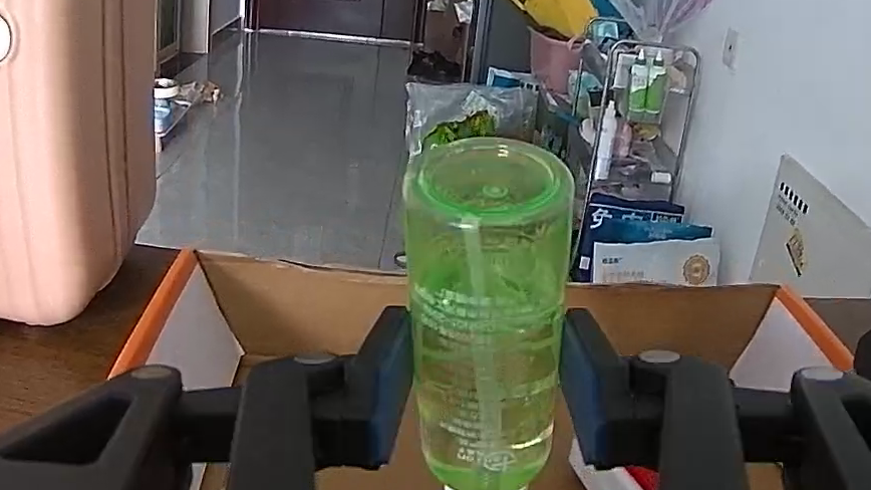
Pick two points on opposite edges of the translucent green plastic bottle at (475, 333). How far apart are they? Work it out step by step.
Physical size: about 2.6 cm
Endpoints: (414, 333), (561, 333)
Size in pixels = 561 - 414 = 147 px
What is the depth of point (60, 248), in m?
0.34
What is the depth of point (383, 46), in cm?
450.3
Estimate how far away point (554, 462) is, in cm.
34.1
